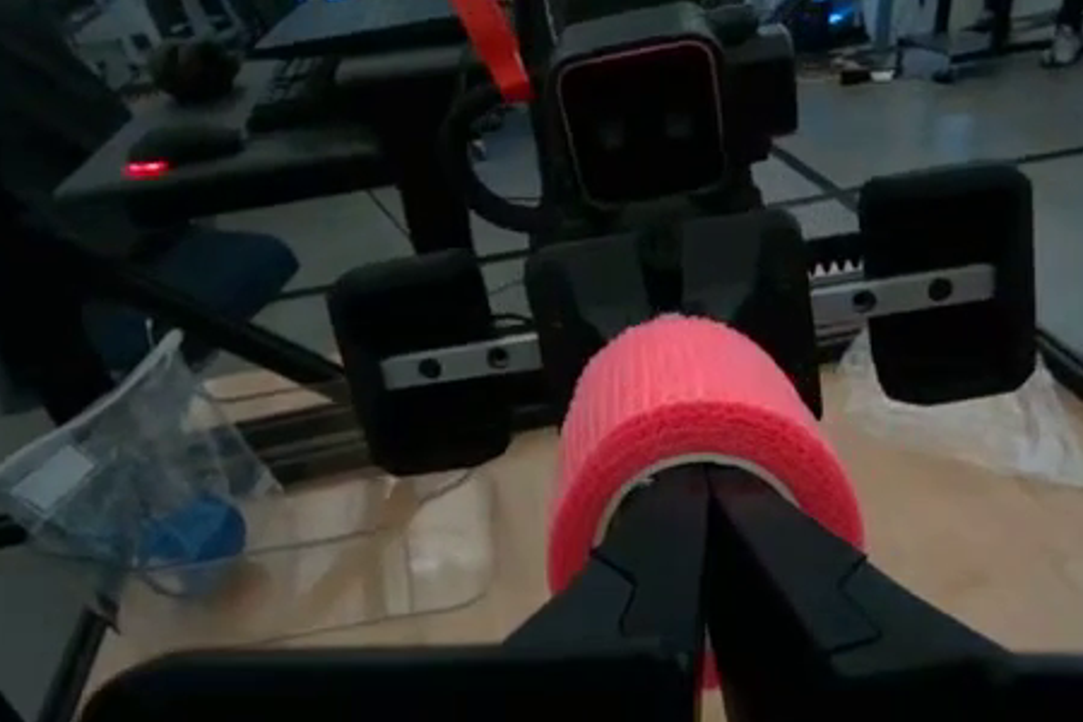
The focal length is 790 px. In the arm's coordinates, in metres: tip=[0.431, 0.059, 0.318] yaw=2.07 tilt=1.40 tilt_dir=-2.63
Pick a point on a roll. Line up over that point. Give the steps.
Roll: pixel (699, 451)
Where the gripper would land: (703, 491)
Gap right in the picture ≈ 0.000 m
Gap up in the picture ≈ 0.001 m
Picture right, in the arm's axes = (cos(yaw), sin(yaw)) = (cos(2.07), sin(2.07)) = (-0.479, 0.878)
Picture up, in the arm's axes = (-sin(yaw), cos(yaw)) = (-0.878, -0.479)
Move = gap right × picture right + gap up × picture up = 0.000 × (-0.479, 0.878) + 0.001 × (-0.878, -0.479) = (-0.001, 0.000) m
New position = tip + move = (0.431, 0.059) + (-0.001, 0.000) = (0.430, 0.059) m
Length of the move = √((-0.001)² + 0.000²) = 0.001 m
Lined up to begin with (within 0.02 m)? 0.001 < 0.02, so yes
